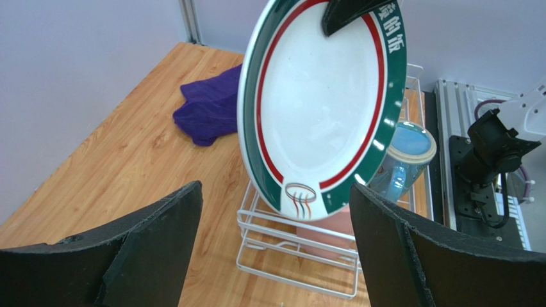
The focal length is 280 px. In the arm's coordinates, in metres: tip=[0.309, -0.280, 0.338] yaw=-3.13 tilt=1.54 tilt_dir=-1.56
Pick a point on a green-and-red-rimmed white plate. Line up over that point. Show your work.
Green-and-red-rimmed white plate: at (323, 83)
Going straight down, the gripper lands at: (277, 305)
Error right in the image ≈ 0.038 m
Error up in the image ≈ 0.112 m
Image right, in the arm's axes = (cos(yaw), sin(yaw)) = (cos(-3.13), sin(-3.13)) = (-1.000, -0.012)
Image up, in the arm's axes = (-sin(yaw), cos(yaw)) = (0.012, -1.000)
Move = error right * image right + error up * image up = 0.038 * (-1.000, -0.012) + 0.112 * (0.012, -1.000) = (-0.037, -0.112) m
New position = tip + move = (0.309, -0.280) + (-0.037, -0.112) = (0.272, -0.392) m
Length of the move = sqrt((-0.037)^2 + (-0.112)^2) = 0.118 m
Already lined up (within 0.02 m)? 0.118 >= 0.02, so no
